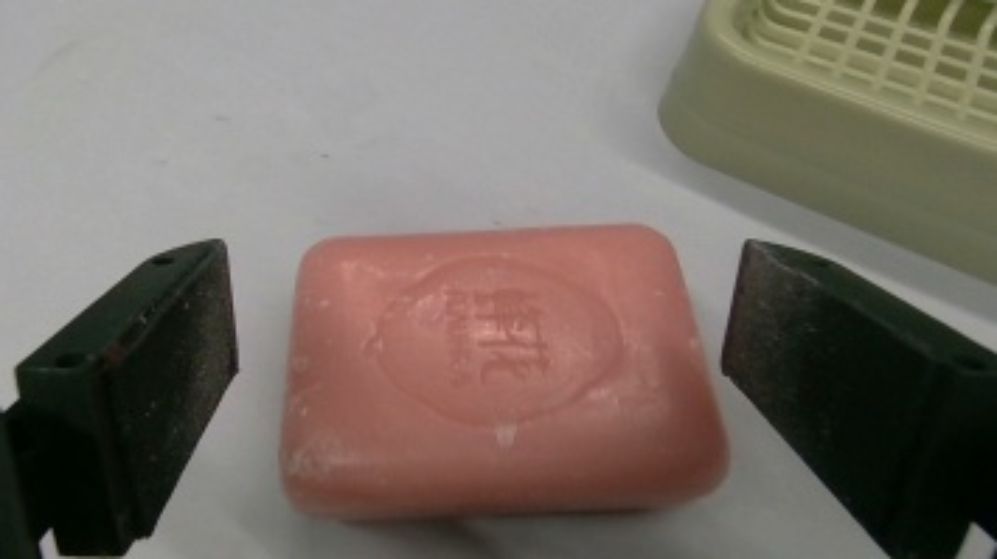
If the pink soap bar located at (498, 391) stays put, which way does the soap dish located at (843, 99) go to reach it, right or left?
Answer: left
Quick check: is the pink soap bar located at (498, 391) less than 0.09 m wide? (yes/no)
Answer: yes
Compared to the pink soap bar located at (498, 391), is the soap dish located at (843, 99) down or up on screen?
Answer: up
